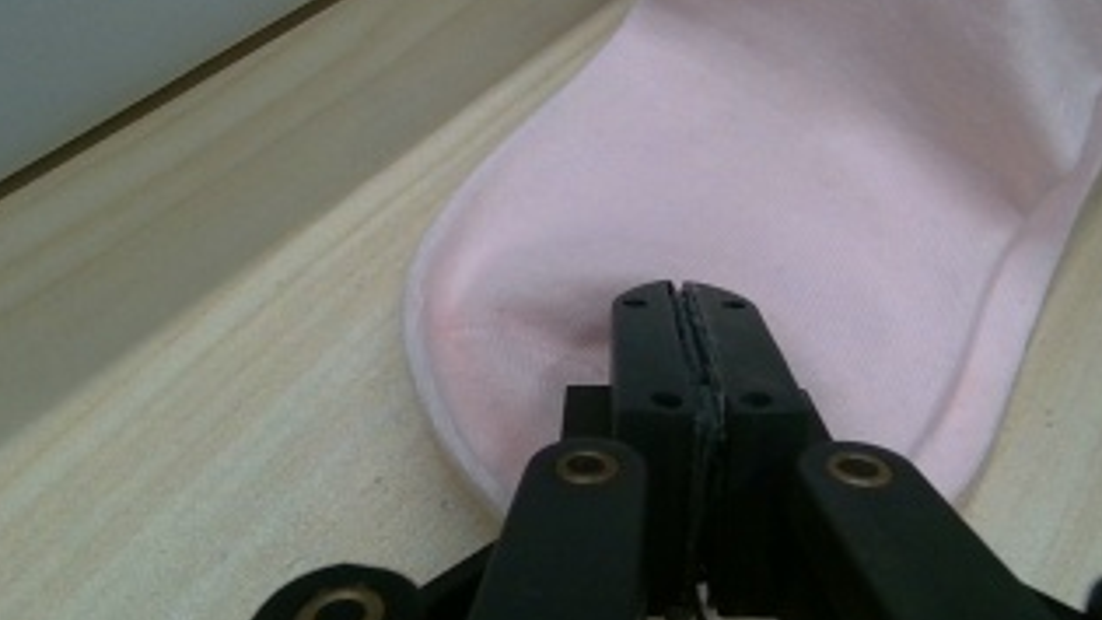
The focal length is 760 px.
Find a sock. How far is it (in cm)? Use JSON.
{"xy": [820, 145], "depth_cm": 13.1}
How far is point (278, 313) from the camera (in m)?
0.121
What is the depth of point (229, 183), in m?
0.134
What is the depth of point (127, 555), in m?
0.101
